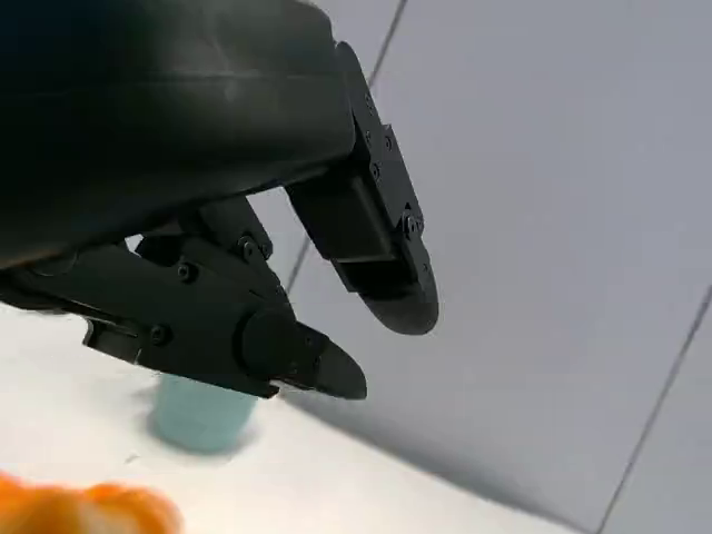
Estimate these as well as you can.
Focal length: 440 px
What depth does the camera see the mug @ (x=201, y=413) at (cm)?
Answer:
30.5 centimeters.
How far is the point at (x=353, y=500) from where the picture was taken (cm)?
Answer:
33.2 centimeters.
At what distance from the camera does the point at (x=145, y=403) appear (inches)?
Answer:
13.5 inches.
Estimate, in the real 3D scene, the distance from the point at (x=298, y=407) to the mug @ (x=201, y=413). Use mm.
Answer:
169 millimeters.
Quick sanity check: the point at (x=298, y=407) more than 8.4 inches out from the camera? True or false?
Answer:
True.
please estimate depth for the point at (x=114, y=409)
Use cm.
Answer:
32.1 centimeters.
